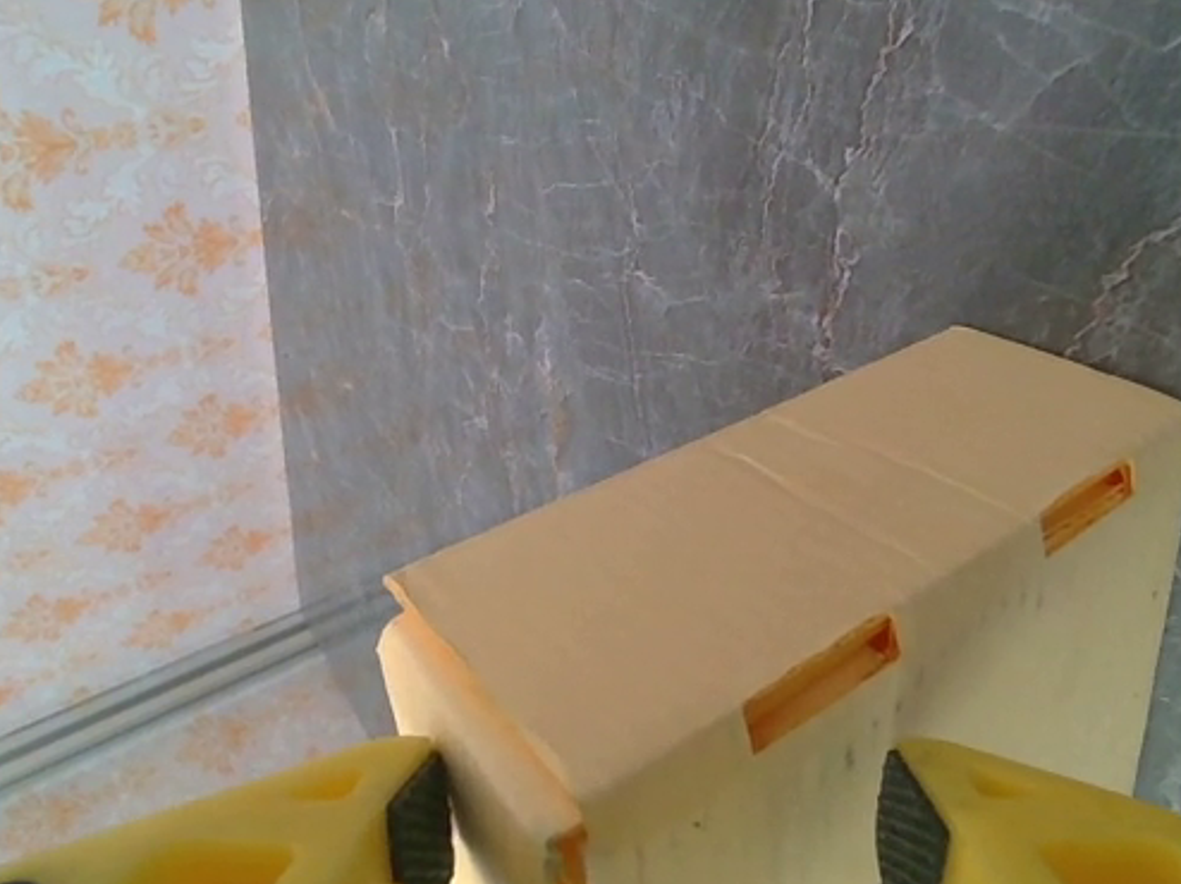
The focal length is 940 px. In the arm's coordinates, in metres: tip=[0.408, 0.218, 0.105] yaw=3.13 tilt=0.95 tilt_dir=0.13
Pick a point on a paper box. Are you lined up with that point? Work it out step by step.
Paper box: at (665, 674)
Where the gripper would land, going straight down: (666, 780)
Offset right in the picture: about -0.001 m
Offset up in the picture: about 0.014 m
Picture right, in the arm's axes = (cos(yaw), sin(yaw)) = (cos(3.13), sin(3.13)) = (-1.000, 0.012)
Picture up, in the arm's axes = (-sin(yaw), cos(yaw)) = (-0.012, -1.000)
Move = offset right * picture right + offset up * picture up = -0.001 * (-1.000, 0.012) + 0.014 * (-0.012, -1.000) = (0.001, -0.014) m
New position = tip + move = (0.408, 0.218) + (0.001, -0.014) = (0.409, 0.204) m
Distance to move = sqrt(0.001^2 + (-0.014)^2) = 0.014 m
Lined up (within 0.02 m)? 0.014 < 0.02, so yes
